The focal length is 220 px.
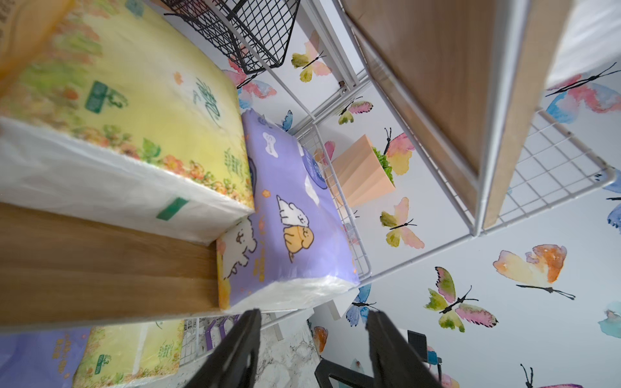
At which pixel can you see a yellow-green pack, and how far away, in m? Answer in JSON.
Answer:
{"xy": [141, 111], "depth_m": 0.091}

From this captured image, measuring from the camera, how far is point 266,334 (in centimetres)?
46.9

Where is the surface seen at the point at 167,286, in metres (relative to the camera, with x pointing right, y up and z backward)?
(-0.079, -0.045, -0.119)

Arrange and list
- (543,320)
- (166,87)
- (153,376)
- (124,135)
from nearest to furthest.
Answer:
(124,135) → (166,87) → (153,376) → (543,320)

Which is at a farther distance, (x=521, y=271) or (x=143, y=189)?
(x=521, y=271)

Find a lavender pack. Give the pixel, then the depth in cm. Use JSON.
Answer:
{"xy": [289, 215], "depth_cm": 13.4}

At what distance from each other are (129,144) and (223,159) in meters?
0.04

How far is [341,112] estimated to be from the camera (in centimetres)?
67.5

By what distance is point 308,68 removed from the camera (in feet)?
1.74

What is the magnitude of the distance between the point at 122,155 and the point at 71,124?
1.5cm

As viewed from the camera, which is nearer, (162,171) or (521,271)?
(162,171)

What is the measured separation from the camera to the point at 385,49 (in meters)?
0.14

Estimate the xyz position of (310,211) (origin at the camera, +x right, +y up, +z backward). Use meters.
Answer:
(-0.002, -0.009, -0.153)

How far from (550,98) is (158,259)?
69.9cm

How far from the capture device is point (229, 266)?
0.13m

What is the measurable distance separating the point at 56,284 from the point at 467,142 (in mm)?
174

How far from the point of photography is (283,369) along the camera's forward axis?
46.7 centimetres

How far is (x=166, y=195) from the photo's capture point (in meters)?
0.10

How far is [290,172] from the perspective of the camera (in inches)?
6.36
